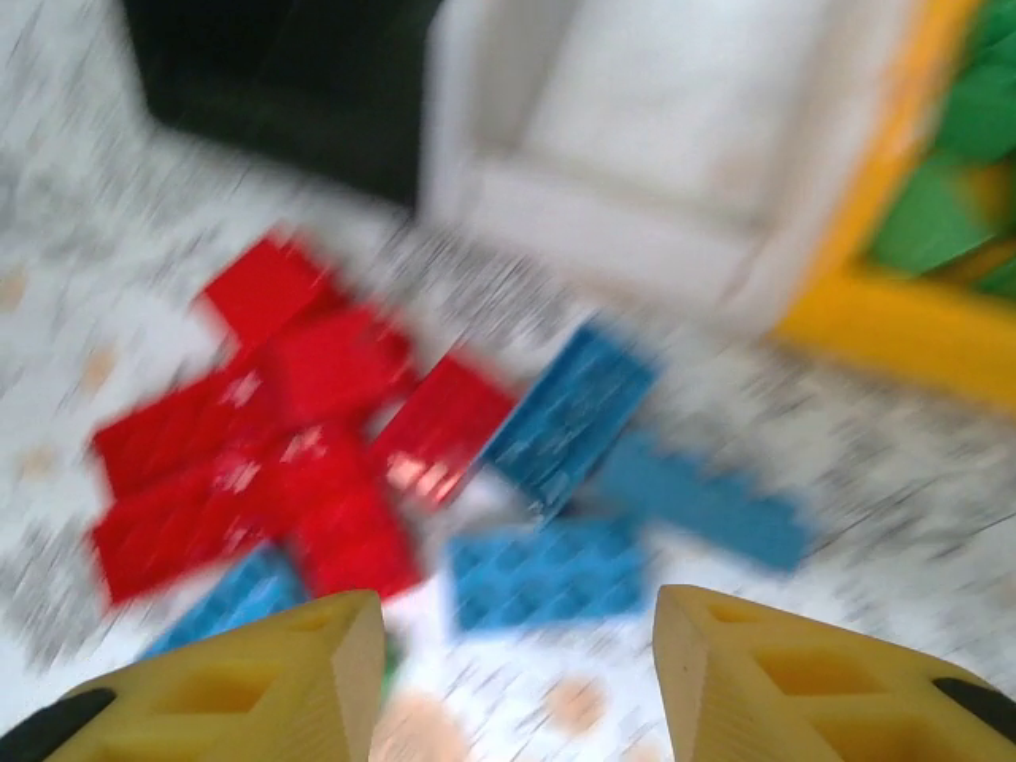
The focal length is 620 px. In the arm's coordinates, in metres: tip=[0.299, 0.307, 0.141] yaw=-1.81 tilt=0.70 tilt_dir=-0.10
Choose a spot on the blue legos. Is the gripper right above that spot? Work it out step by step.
Blue legos: at (548, 573)
Where the gripper would land: (558, 577)
Gap right in the picture ≈ -0.003 m
Gap up in the picture ≈ 0.001 m
Picture right, in the arm's axes = (cos(yaw), sin(yaw)) = (cos(-1.81), sin(-1.81)) = (-0.237, -0.972)
Picture up, in the arm's axes = (-sin(yaw), cos(yaw)) = (0.972, -0.237)
Move = gap right · picture right + gap up · picture up = -0.003 · (-0.237, -0.972) + 0.001 · (0.972, -0.237) = (0.002, 0.003) m
Target = tip + move = (0.299, 0.307) + (0.002, 0.003) = (0.301, 0.310) m
Length of the move = √(0.002² + 0.003²) = 0.004 m
Lined up (within 0.02 m)? 0.004 < 0.02, so yes
